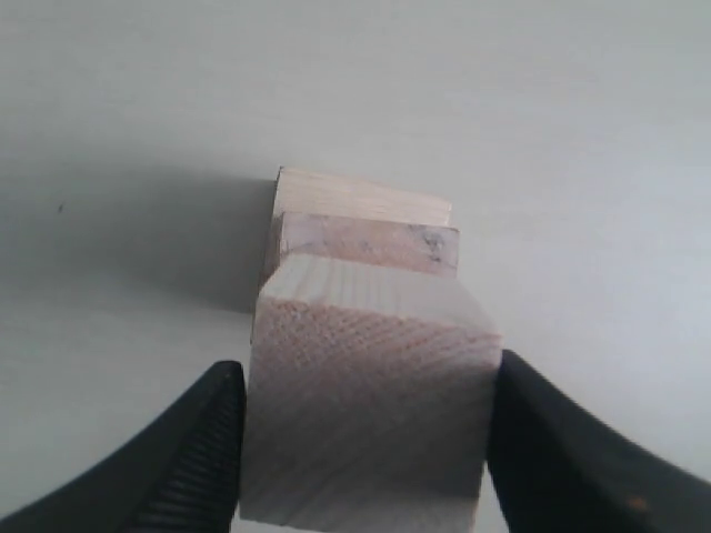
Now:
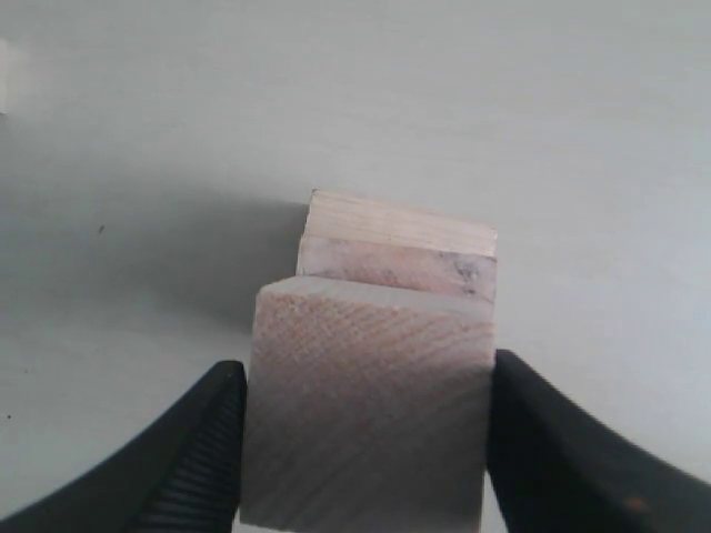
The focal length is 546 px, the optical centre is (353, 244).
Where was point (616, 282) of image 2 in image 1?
[557, 256]
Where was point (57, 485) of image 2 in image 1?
[26, 476]
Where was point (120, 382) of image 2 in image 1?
[85, 372]
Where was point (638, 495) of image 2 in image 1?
on the gripper
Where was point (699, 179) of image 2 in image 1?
[630, 158]
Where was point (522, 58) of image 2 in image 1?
[471, 44]
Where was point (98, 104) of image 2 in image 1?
[46, 91]
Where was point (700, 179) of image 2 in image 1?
[631, 158]
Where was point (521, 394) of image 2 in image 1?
on the gripper
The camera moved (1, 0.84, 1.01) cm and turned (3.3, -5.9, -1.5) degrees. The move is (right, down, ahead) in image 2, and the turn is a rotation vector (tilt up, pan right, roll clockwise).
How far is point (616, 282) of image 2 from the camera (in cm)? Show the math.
Same point in image 1: (557, 256)
Lens distortion: small
With the camera's turn undone = (557, 256) rotated by (-3.3, 5.9, 1.5) degrees = (624, 295)
Disparity in y = 295 - 282 = 13 px
Pixels from centre = 295 - 244 = 51 px
Depth = (focal length * move down - pixels from centre * move ahead) / disparity = (546 * 0.84 - 51 * 1.01) / 13 = (458.64 - 51.51) / 13 = 407.13 / 13 = 31.3 cm
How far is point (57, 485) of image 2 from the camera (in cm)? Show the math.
Same point in image 1: (26, 476)
Lens distortion: small
With the camera's turn undone = (26, 476) rotated by (-3.3, 5.9, 1.5) degrees = (85, 492)
Disparity in x = 85 - 57 = 28 px
Pixels from centre = 85 - 353 = -268 px
Depth = (focal length * move right - pixels from centre * move ahead) / disparity = (546 * 1 - (-268) * 1.01) / 28 = (546 - (-270.68)) / 28 = 816.68 / 28 = 29.2 cm
